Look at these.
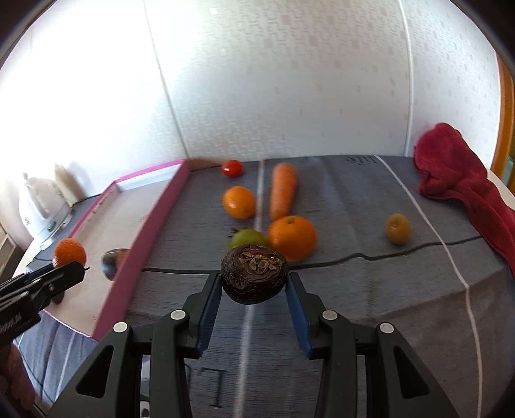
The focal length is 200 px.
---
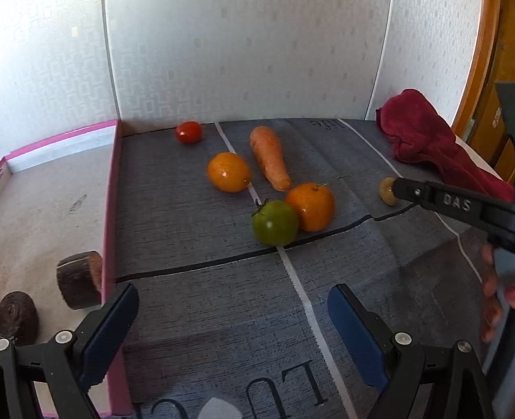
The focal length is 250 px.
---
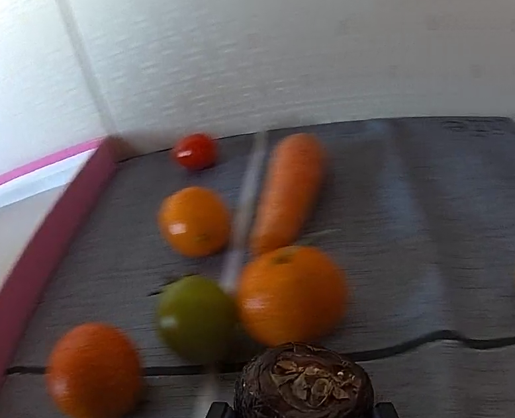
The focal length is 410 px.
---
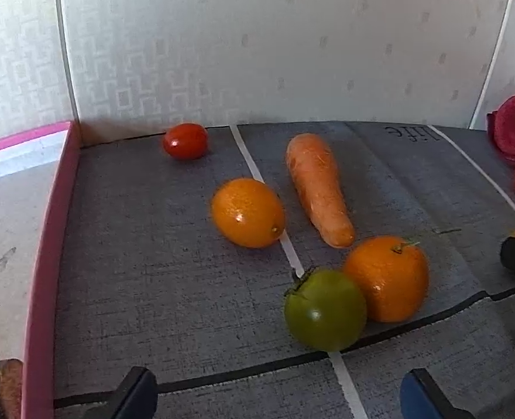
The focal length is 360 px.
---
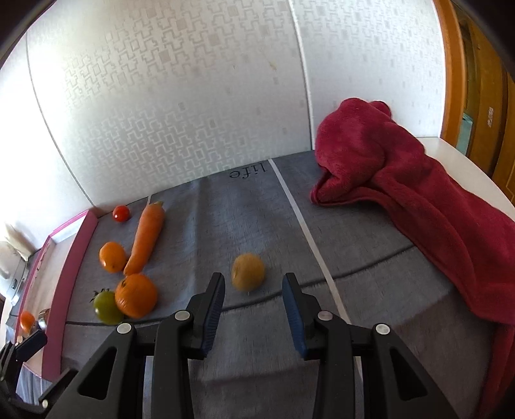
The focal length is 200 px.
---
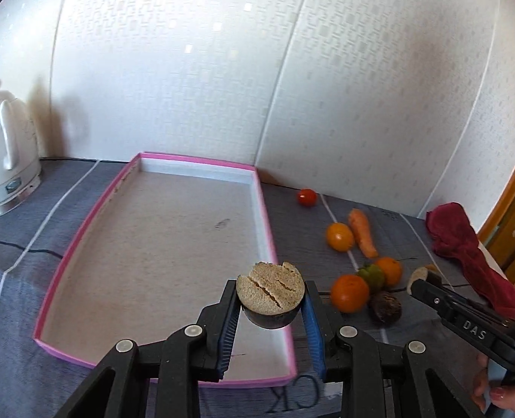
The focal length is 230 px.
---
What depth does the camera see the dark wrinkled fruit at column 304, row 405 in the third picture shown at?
Approximately 4.0 in.

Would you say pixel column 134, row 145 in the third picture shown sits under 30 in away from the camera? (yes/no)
yes

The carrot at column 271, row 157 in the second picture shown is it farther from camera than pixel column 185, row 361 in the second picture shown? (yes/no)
yes

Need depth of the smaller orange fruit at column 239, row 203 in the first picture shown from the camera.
Around 7.8 in.

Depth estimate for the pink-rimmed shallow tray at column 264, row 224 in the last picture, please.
Approximately 9.8 in.

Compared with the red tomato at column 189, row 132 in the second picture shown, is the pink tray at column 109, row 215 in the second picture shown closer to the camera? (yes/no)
yes

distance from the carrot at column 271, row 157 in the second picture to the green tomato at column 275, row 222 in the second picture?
Estimated: 3.3 in.

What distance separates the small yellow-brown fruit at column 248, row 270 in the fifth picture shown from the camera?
About 5.4 in from the camera.

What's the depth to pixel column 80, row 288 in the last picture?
It's roughly 6.0 in from the lens.

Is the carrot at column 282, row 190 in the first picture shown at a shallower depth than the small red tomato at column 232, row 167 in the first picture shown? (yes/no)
yes

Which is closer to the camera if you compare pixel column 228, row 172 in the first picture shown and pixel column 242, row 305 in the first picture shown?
Pixel column 242, row 305 in the first picture shown, by the look of it.

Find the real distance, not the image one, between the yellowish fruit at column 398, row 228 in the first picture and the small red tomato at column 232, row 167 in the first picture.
It's about 8.8 in.

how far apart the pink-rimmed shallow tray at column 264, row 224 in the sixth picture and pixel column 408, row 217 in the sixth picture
Somewhere around 14.5 in.

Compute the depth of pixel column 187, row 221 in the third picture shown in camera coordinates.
About 7.6 in.

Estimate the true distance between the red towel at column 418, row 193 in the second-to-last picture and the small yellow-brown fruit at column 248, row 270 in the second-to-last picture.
It comes to 7.0 in.

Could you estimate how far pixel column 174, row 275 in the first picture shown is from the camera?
About 6.8 in from the camera.

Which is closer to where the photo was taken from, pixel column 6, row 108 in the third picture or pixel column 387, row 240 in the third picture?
It looks like pixel column 387, row 240 in the third picture is nearer.

